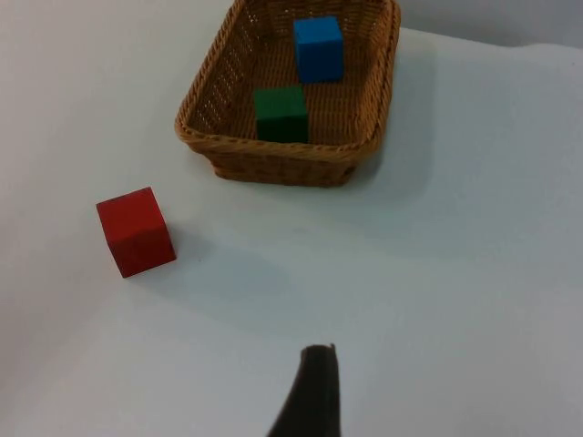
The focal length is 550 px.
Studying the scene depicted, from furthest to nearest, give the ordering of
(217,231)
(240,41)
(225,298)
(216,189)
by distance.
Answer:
1. (240,41)
2. (216,189)
3. (217,231)
4. (225,298)

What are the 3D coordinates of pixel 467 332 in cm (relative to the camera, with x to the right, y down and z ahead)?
(13.8, 7.7, 43.5)

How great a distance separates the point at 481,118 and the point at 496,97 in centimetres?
4.3

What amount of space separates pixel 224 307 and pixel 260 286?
0.036 meters

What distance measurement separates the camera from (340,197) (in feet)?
1.760

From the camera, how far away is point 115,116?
63.4 cm

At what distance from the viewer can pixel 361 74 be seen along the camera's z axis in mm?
647

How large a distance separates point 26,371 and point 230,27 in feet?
1.356

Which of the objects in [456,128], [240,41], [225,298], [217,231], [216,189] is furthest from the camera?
[240,41]

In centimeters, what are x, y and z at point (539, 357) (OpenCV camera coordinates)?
(18.6, 9.2, 41.8)

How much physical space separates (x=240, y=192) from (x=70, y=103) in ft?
0.849

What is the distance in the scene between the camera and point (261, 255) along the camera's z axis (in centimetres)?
49.4

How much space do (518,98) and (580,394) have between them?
351mm

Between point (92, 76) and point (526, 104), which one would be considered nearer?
point (526, 104)

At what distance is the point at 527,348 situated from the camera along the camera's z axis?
42.4 cm

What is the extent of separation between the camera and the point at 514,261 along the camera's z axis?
477 millimetres

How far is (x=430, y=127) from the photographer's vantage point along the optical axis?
1.960 feet

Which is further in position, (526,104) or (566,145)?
(526,104)

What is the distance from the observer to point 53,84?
67.9 cm

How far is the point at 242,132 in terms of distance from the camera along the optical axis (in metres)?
0.589

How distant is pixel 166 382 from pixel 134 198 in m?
0.162

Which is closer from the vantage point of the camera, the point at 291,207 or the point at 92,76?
the point at 291,207

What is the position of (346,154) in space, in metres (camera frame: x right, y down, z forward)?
(0.048, -0.069, 0.476)
